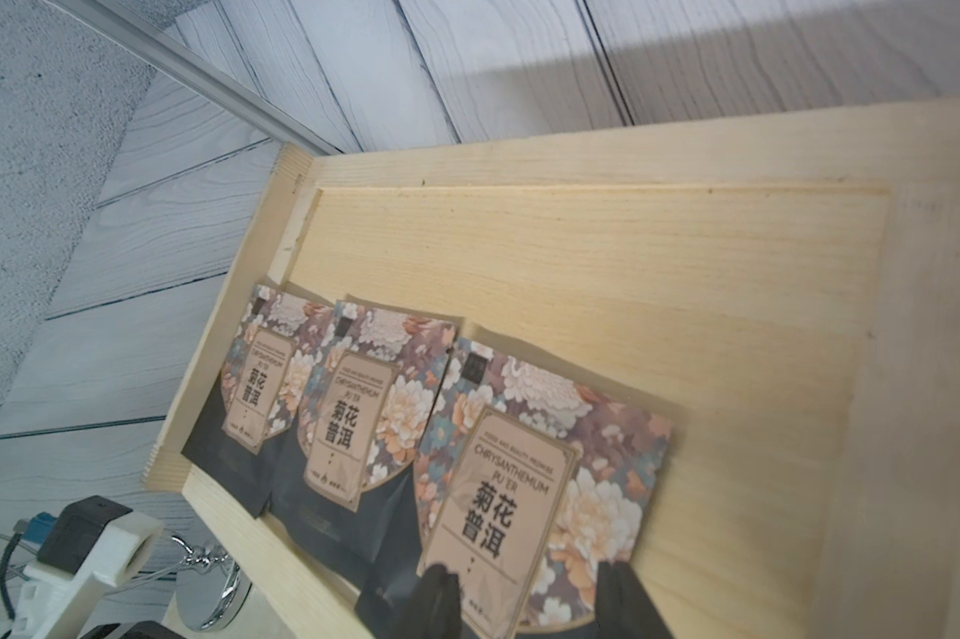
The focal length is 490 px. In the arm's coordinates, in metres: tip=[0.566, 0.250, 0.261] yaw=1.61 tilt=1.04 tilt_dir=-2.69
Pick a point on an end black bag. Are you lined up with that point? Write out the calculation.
End black bag: at (522, 472)
Where the gripper would land, going straight down: (602, 568)
Error right in the picture ≈ -0.023 m
Error up in the picture ≈ 0.021 m
Picture right, in the arm's axes = (cos(yaw), sin(yaw)) = (cos(1.61), sin(1.61)) = (-0.039, 0.999)
Picture up, in the arm's axes = (-sin(yaw), cos(yaw)) = (-0.999, -0.039)
Move = error right × picture right + error up × picture up = -0.023 × (-0.039, 0.999) + 0.021 × (-0.999, -0.039) = (-0.020, -0.024) m
New position = tip + move = (0.566, 0.250) + (-0.020, -0.024) = (0.546, 0.226) m
Distance to move = √((-0.020)² + (-0.024)²) = 0.031 m
Lined up (within 0.02 m)? 0.031 ≥ 0.02, so no
